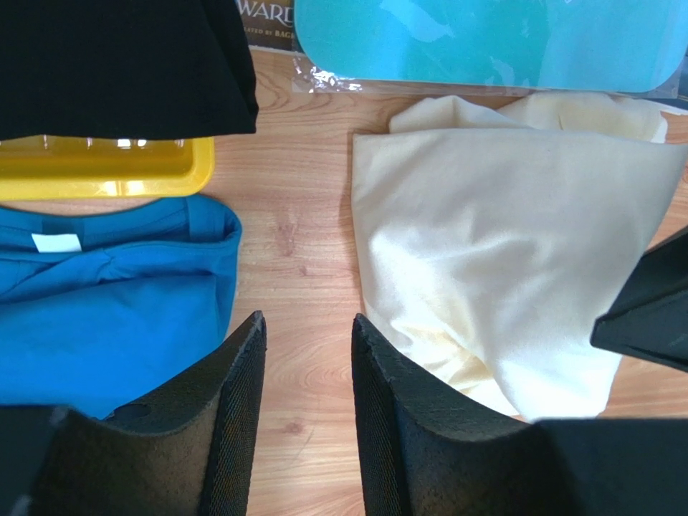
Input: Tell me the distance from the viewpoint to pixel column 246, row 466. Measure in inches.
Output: 4 inches
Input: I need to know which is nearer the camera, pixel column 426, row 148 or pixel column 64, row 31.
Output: pixel column 64, row 31
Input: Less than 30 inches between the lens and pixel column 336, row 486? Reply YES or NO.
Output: YES
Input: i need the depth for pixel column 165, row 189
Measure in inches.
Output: 10 inches
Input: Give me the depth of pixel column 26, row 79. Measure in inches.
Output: 8 inches
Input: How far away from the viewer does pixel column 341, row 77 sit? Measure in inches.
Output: 12 inches
